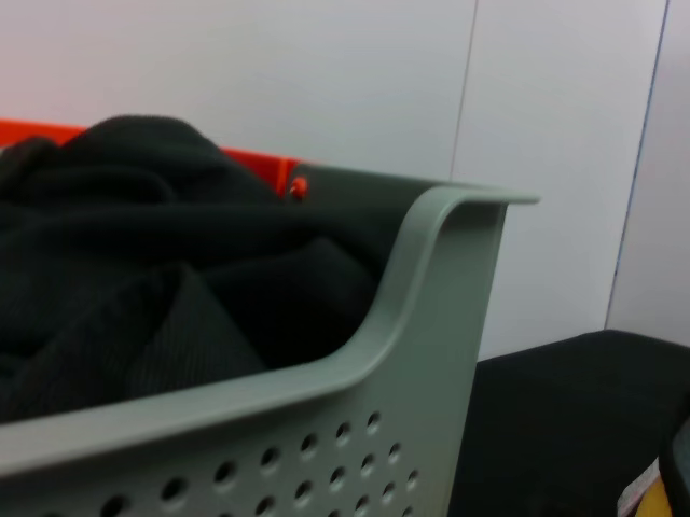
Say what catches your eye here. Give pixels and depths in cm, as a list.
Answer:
- storage box (410, 357): 15.4 cm

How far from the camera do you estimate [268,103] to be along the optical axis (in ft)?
1.504

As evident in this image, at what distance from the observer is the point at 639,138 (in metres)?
0.826

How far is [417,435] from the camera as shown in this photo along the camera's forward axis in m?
0.167

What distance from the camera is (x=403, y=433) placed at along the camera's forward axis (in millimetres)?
161

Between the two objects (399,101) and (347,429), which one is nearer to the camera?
(347,429)

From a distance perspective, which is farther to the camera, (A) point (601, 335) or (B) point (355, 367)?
(A) point (601, 335)

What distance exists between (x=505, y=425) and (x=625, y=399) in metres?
0.175

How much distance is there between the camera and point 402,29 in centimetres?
52.2

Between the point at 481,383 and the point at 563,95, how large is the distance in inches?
12.38

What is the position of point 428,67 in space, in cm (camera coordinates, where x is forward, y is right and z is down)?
(55.2, 7.6, -16.3)

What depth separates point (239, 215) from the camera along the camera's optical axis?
0.169m

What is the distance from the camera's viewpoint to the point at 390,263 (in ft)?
0.446

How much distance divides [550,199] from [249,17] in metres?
0.434

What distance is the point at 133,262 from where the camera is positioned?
171 millimetres

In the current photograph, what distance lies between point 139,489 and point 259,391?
0.080 ft

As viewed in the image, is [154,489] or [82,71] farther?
[82,71]

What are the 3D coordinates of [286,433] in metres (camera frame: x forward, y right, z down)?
(0.129, -0.010, 0.034)
